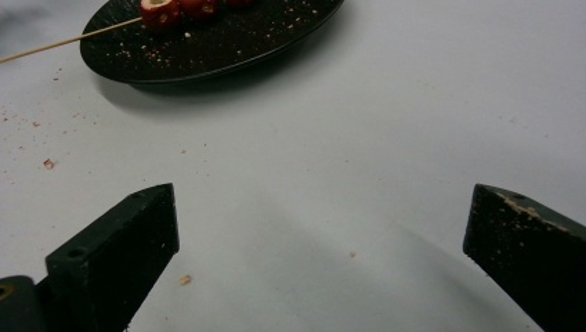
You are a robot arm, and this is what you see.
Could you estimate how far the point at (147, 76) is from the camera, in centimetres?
Around 17.8 cm.
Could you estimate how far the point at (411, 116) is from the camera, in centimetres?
Around 15.6 cm.
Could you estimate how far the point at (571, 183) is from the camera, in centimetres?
Around 12.1 cm.
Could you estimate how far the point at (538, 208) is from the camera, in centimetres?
Around 6.8 cm.
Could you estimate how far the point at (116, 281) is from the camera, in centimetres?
Around 6.1 cm.
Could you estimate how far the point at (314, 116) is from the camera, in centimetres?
Around 16.7 cm.
